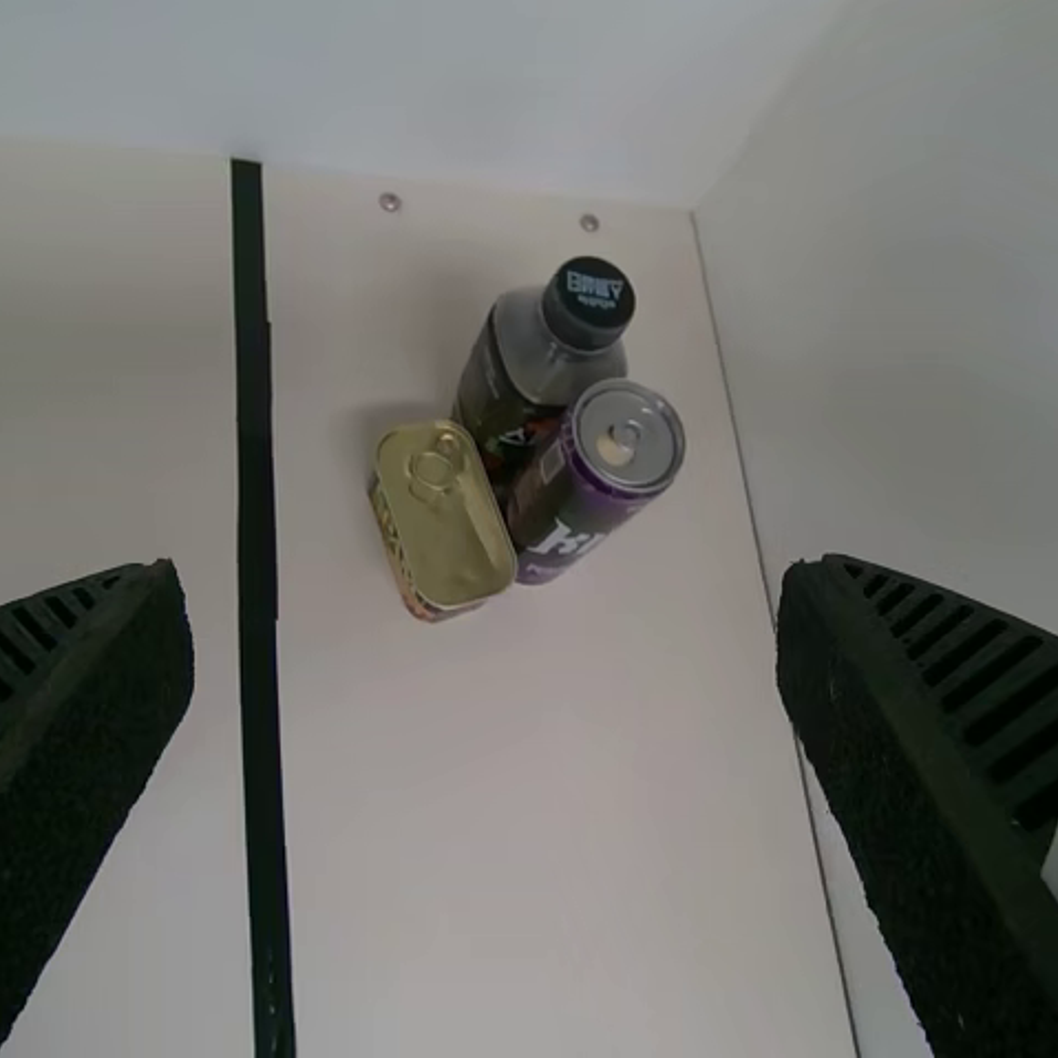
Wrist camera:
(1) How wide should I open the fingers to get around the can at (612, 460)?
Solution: ~5.0 cm
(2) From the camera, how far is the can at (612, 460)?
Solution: ~38.0 cm
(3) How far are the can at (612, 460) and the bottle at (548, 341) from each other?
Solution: ~6.7 cm
